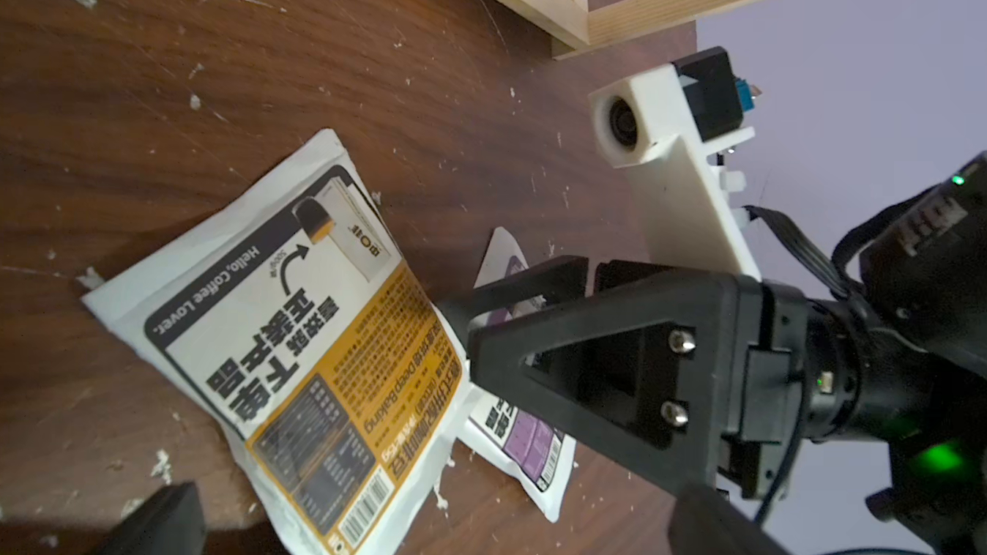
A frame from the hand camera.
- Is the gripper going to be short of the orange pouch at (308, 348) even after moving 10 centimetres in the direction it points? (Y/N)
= N
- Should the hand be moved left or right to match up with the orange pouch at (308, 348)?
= left
